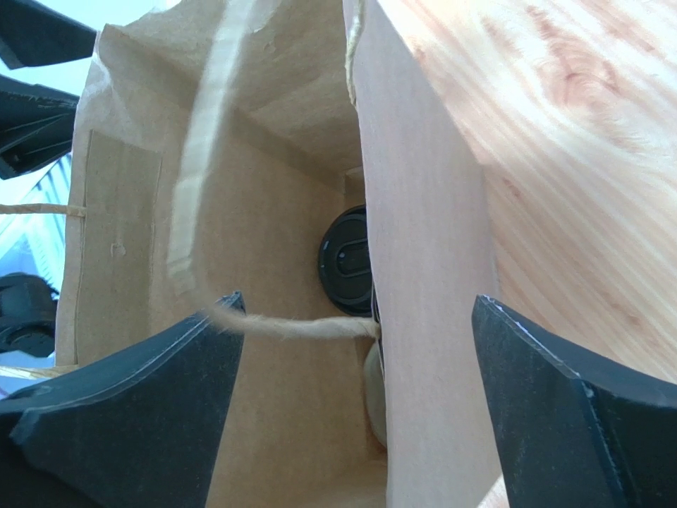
Compared with the jaws, the paper bag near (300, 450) is off to the left.
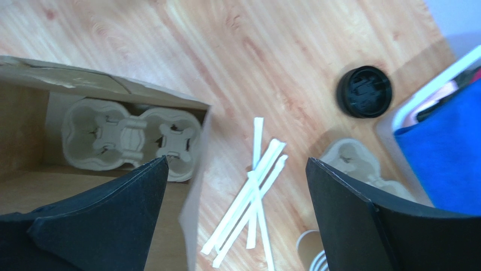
Compared with the jaws, the white basket near (389, 123) is off to the right.
